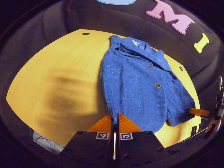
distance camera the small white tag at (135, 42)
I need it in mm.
479

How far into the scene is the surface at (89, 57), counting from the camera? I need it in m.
0.295

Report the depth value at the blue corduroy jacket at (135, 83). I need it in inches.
9.7

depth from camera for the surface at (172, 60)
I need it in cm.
54.9

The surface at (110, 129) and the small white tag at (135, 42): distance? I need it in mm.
584

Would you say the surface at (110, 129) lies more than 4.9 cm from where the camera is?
yes

